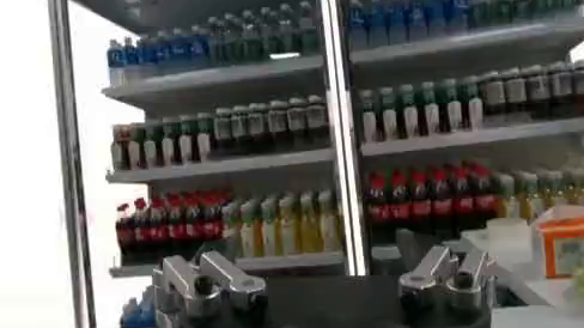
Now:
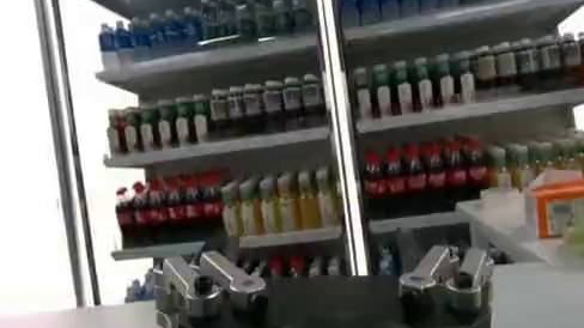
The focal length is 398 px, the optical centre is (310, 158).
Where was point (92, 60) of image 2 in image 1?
[101, 76]
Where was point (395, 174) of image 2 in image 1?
[399, 199]
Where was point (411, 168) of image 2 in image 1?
[415, 193]
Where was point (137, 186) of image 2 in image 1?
[138, 202]
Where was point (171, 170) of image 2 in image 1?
[173, 188]
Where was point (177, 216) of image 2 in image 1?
[177, 234]
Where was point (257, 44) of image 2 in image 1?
[263, 64]
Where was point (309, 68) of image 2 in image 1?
[314, 90]
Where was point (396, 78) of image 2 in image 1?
[403, 101]
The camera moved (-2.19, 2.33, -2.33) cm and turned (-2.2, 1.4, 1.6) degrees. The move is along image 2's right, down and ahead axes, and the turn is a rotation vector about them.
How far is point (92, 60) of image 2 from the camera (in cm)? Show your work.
Match in image 1: (101, 76)
Lens distortion: small
Without the rotation = (101, 76) rotated by (2.2, -1.4, -1.6) degrees = (84, 65)
Shift in x = 84 - 92 = -8 px, too small to triangulate
Depth by eye ≈ 221.2 cm
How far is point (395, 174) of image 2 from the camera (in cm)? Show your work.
Match in image 1: (399, 199)
Lens distortion: small
Without the rotation = (399, 199) rotated by (2.2, -1.4, -1.6) degrees = (389, 181)
Shift in y = 181 - 174 = 7 px, too small to triangulate
Depth by eye ≈ 140.7 cm
